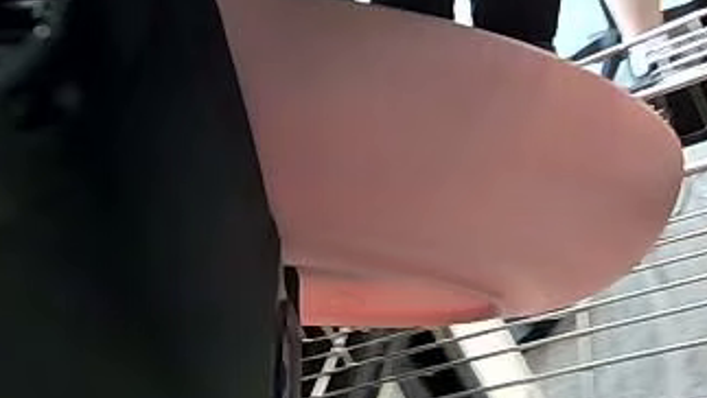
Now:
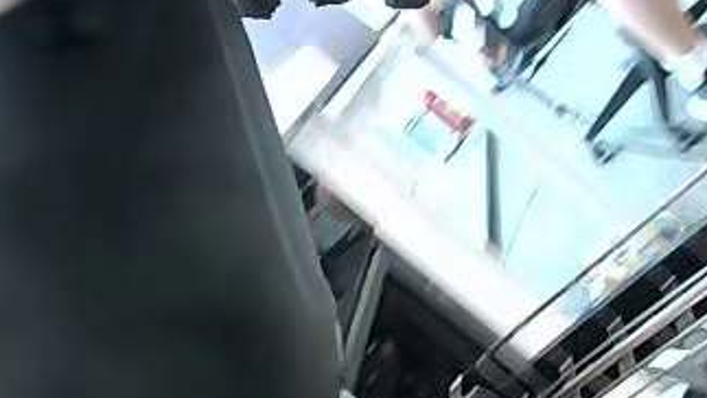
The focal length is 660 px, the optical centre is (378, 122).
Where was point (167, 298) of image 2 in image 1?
on the gripper
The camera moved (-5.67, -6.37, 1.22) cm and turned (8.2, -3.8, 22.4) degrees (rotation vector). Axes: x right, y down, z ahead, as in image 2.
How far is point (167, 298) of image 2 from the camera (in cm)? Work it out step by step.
Same point in image 1: it moves with the camera, so can't triangulate
Depth by eye ≈ 5.5 cm
